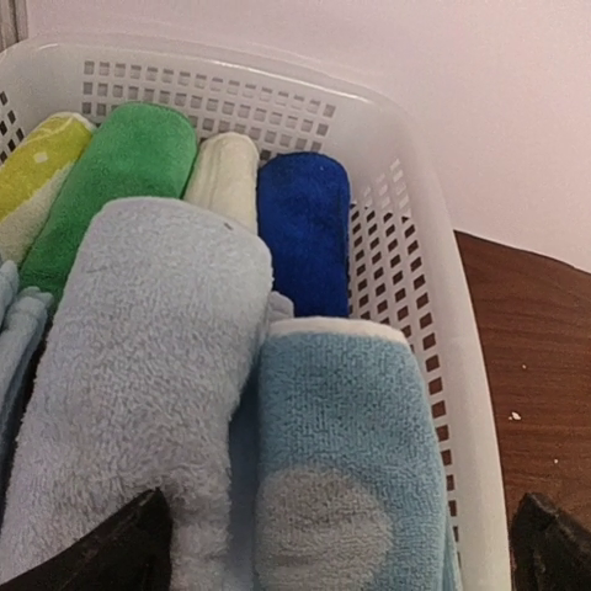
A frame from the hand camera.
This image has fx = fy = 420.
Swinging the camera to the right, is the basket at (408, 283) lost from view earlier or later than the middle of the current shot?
later
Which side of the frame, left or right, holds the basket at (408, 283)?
right
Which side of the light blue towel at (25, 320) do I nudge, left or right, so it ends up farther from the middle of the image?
right
